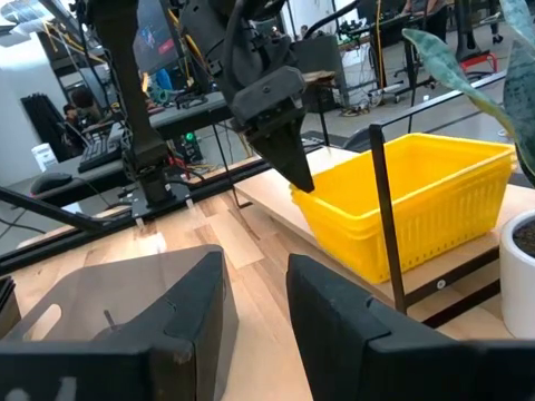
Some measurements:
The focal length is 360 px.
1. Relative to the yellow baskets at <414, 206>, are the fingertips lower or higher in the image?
Lower.
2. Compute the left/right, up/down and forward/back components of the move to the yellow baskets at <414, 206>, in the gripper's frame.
Right 128 millimetres, then down 40 millimetres, then forward 150 millimetres.
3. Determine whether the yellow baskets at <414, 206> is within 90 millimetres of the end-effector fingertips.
No.
